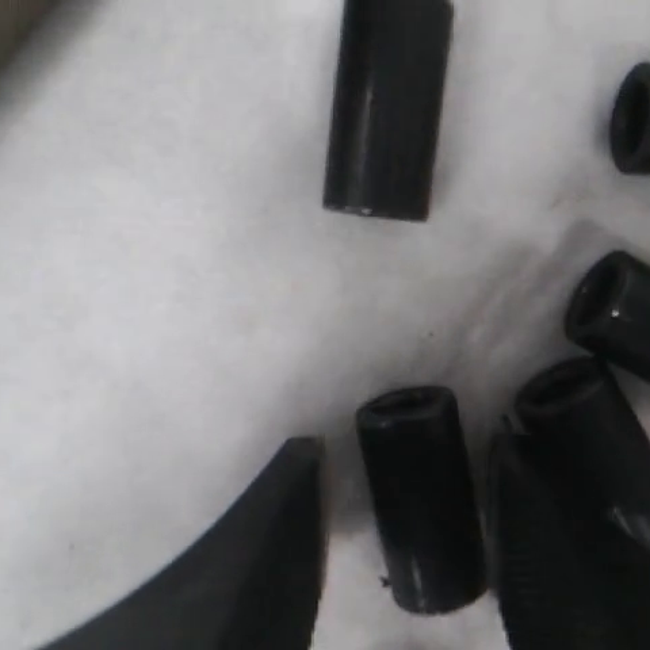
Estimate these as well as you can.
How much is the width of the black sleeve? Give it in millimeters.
I'd say 18 mm.
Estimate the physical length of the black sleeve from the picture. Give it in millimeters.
It's about 38 mm long.
